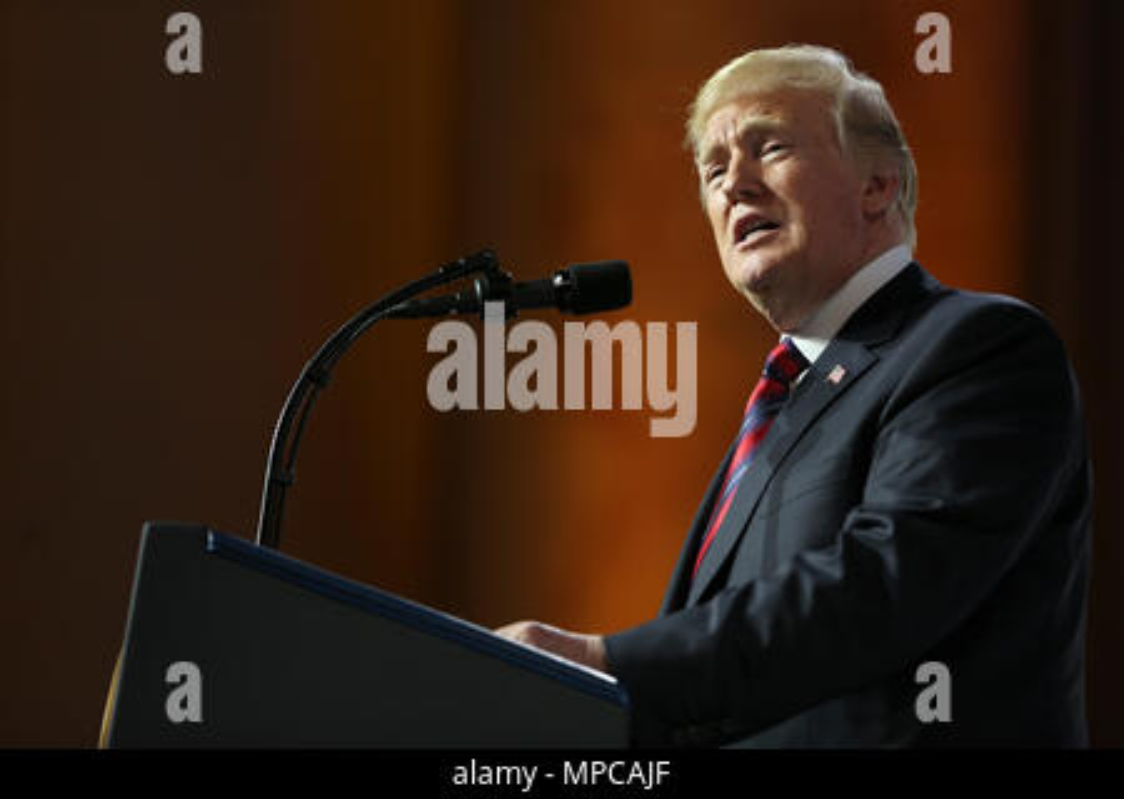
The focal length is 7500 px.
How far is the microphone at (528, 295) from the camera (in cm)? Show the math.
Opposite edges: (392, 307), (633, 284)
Actual size across the line of sight ≈ 16.8 cm
Apparent size = √((633 - 392)² + (307 - 284)²) = 242 px
Distance = focal length · actual size / apparent size = 7500 · 16.8 / 242 = 520.7 cm
